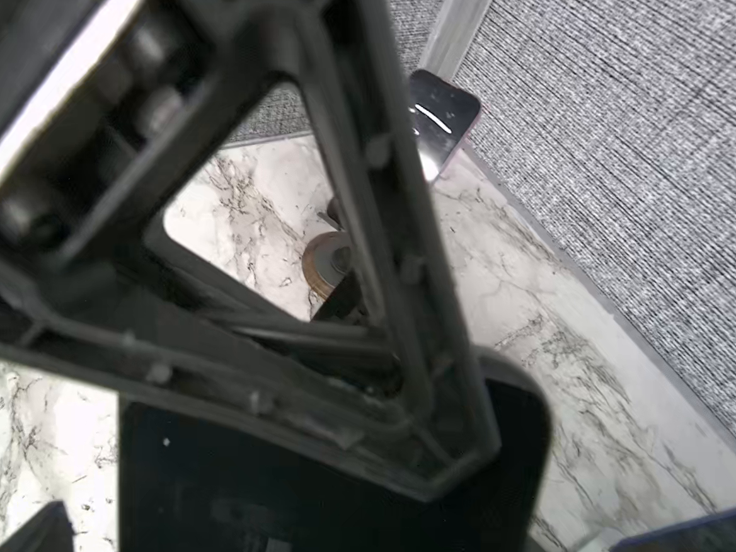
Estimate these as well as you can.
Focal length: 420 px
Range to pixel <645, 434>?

47.9 centimeters

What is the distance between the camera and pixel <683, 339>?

56.2 centimeters

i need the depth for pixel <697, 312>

55.0 centimeters

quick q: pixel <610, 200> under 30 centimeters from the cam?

no

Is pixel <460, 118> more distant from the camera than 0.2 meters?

yes

